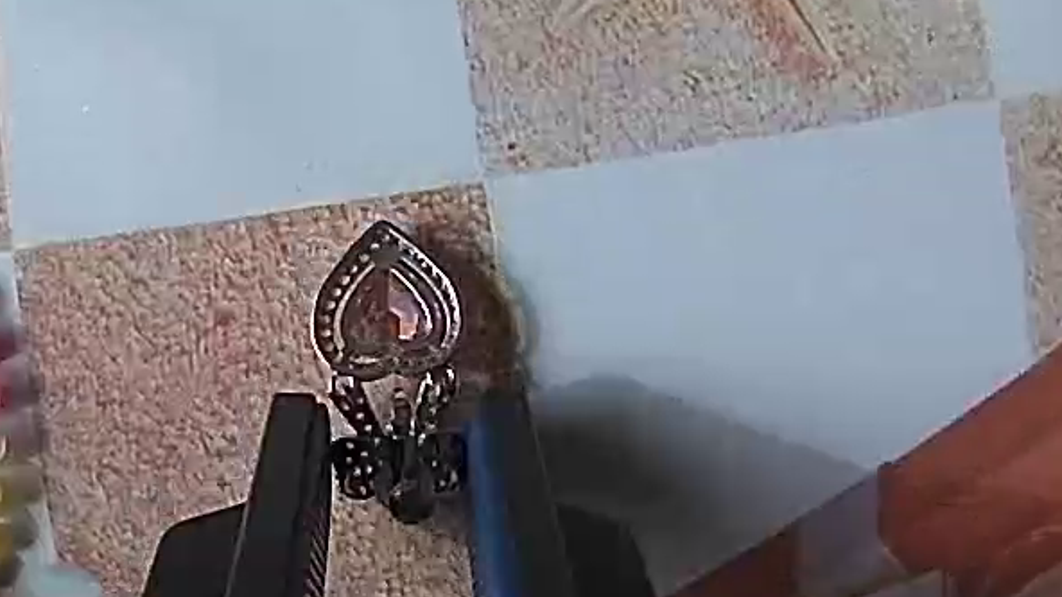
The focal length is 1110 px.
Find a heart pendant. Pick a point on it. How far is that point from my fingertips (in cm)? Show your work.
Where the fingertips would meet: pixel (397, 458), depth ≈ 12.9 cm
Heart pendant: pixel (388, 320), depth ≈ 13.4 cm
Forward = object depth - fingertip depth = 13.4 - 12.9 = 0.5 cm
Right of the fingertips ≈ -0.1 cm
Down from the fingertips ≈ -1.6 cm
Distance = sqrt(forward^2 + right^2 + down^2) = sqrt(0.5^2 + (-0.1)^2 + (-1.6)^2) = 1.7 cm
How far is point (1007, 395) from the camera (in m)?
0.12
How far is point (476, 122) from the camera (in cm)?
13.7
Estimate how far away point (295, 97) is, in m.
0.14
